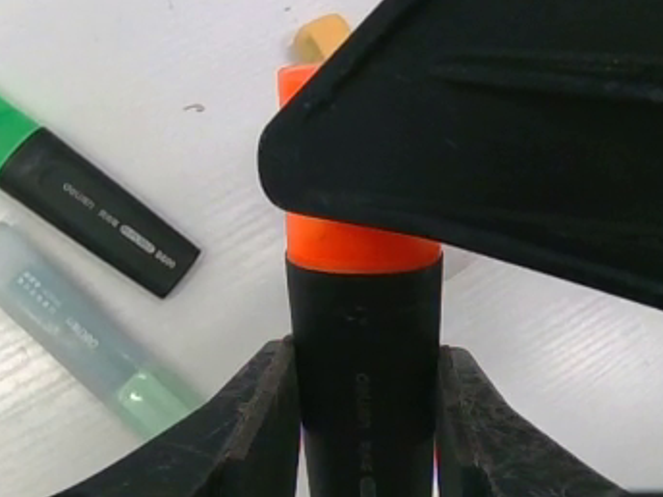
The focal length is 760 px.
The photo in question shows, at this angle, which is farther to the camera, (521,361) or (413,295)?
(521,361)

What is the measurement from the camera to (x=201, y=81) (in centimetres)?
30.9

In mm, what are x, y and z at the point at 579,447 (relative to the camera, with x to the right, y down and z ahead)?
(106, 85, 311)

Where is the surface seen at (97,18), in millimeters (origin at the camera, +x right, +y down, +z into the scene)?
(-91, -90, 306)

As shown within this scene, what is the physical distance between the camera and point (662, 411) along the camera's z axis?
1.052 feet

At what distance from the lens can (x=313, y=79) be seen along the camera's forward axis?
0.356ft

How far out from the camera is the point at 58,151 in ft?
0.925

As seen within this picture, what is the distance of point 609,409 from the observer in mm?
316

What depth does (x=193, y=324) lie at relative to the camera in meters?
0.292

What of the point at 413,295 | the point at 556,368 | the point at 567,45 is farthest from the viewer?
the point at 556,368

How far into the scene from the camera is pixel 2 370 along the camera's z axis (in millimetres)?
278

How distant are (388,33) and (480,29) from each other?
0.49 inches

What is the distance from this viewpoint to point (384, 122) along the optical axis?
0.346 ft

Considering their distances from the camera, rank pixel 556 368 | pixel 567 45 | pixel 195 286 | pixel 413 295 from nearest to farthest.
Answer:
pixel 567 45
pixel 413 295
pixel 195 286
pixel 556 368

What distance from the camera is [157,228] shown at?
0.939 ft

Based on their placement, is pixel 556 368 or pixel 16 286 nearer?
pixel 16 286

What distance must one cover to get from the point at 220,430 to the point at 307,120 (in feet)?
0.150

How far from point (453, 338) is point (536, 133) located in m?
0.222

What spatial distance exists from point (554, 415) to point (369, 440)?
200 mm

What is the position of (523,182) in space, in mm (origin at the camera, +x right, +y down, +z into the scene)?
(25, -9, 98)

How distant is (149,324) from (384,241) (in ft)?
0.610

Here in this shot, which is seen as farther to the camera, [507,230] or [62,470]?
[62,470]

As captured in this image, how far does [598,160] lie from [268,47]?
0.243 m
